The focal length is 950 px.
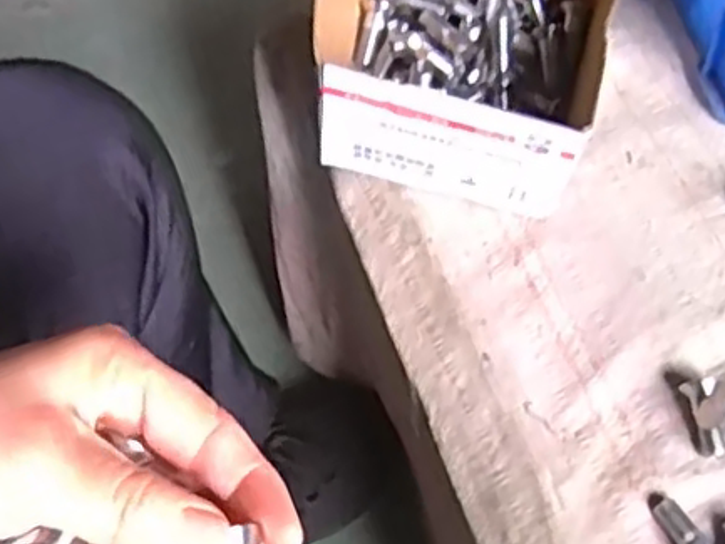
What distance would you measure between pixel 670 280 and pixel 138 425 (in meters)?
0.32

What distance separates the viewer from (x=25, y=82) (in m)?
0.41

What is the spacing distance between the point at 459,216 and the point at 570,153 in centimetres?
8.1

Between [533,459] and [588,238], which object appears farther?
[588,238]

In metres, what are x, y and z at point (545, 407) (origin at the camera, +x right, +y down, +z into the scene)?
(0.087, 0.064, 0.458)

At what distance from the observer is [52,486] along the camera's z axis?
0.794ft

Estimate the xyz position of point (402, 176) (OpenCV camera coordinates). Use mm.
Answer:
(21, -51, 503)

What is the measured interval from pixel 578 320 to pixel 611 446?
65 millimetres

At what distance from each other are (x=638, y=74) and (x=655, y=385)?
0.638ft

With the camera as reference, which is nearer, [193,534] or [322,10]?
[193,534]

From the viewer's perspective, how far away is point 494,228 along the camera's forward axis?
505 mm

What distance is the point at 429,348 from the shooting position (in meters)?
0.48

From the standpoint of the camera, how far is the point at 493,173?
18.91 inches

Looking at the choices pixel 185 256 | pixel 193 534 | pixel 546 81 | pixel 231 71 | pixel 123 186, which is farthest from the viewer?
pixel 231 71

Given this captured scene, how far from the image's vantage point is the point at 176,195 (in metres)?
0.45

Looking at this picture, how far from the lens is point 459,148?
0.46 meters

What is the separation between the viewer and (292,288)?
0.69 metres

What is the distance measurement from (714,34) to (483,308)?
20.0cm

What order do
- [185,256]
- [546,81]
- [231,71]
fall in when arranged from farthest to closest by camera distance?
[231,71] → [546,81] → [185,256]

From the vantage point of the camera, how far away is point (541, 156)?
450mm

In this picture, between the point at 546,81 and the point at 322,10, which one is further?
the point at 546,81

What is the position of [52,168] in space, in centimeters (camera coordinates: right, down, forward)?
(-13.0, -4.4, 39.8)

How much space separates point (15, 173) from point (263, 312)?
45.1cm
